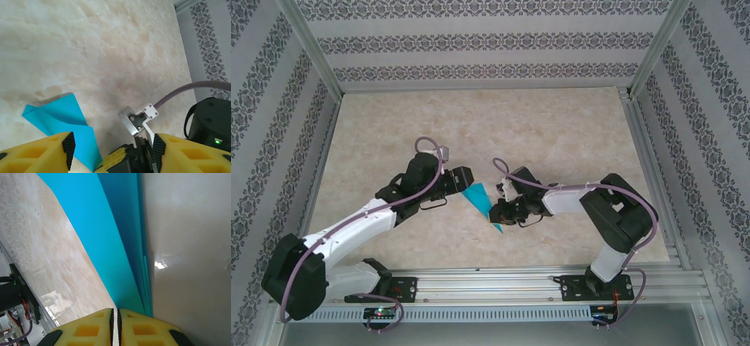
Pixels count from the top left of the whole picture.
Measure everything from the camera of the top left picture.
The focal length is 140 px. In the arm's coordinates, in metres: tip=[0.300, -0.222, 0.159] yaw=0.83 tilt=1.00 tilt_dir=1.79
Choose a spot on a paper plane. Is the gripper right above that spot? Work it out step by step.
Paper plane: pixel (61, 117)
Where the gripper would land: (44, 135)
Gap right in the picture ≈ 0.020 m
Gap up in the picture ≈ 0.027 m
Picture right, in the arm's axes = (cos(yaw), sin(yaw)) = (cos(0.83), sin(0.83)) = (0.675, 0.738)
Picture up, in the arm's axes = (-sin(yaw), cos(yaw)) = (-0.738, 0.675)
Move = gap right * picture right + gap up * picture up = 0.020 * (0.675, 0.738) + 0.027 * (-0.738, 0.675) = (-0.006, 0.033) m
Target = tip + move = (0.300, -0.222) + (-0.006, 0.033) = (0.294, -0.189) m
Distance to move = sqrt((-0.006)^2 + 0.033^2) = 0.034 m
Lined up (within 0.02 m)? 0.034 >= 0.02, so no
